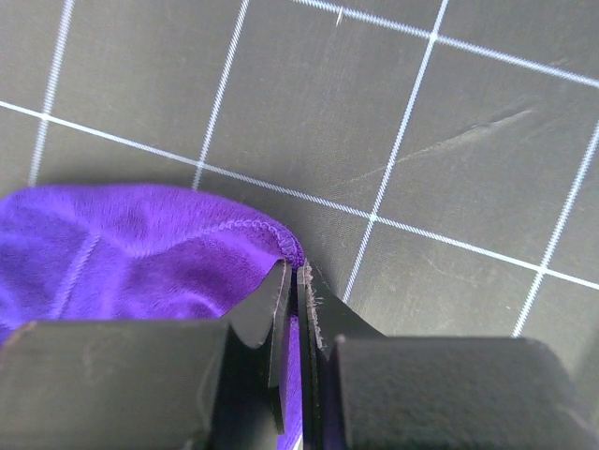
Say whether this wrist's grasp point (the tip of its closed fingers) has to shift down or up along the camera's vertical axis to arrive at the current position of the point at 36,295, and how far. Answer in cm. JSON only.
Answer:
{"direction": "down", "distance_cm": 2.7}

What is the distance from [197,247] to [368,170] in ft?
0.36

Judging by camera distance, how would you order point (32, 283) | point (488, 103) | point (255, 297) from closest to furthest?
1. point (255, 297)
2. point (488, 103)
3. point (32, 283)

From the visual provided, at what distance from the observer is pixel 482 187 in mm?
212

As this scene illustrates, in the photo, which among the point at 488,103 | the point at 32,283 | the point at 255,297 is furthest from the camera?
the point at 32,283

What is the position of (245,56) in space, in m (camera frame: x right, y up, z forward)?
(-0.032, 0.098, 0.214)

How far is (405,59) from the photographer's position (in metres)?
0.21

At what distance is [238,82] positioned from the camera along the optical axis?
0.22 m

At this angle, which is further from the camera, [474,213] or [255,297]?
[474,213]

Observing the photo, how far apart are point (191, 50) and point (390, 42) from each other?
117 millimetres

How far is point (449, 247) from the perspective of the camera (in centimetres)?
21.8

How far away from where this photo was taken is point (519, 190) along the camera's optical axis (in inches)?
8.30

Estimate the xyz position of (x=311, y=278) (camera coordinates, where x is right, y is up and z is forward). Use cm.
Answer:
(0.3, -1.7, 11.8)

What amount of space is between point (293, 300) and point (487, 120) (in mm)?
161

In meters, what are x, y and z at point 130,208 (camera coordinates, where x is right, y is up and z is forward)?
(-0.100, 0.009, 0.215)

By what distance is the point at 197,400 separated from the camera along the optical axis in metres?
0.04

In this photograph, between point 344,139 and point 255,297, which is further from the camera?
point 344,139

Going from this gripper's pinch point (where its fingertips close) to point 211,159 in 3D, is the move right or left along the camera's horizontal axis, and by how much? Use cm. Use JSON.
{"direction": "left", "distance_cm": 5.2}

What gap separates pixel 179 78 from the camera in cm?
21.9

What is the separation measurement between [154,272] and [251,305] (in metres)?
0.15

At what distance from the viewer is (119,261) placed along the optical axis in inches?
8.84

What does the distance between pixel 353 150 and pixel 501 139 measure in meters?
0.09

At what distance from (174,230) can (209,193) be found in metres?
0.03

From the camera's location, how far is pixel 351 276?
0.735ft

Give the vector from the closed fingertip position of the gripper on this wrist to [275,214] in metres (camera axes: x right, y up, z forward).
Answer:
(-0.013, 0.024, 0.074)

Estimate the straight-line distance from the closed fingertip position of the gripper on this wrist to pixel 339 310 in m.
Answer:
0.06
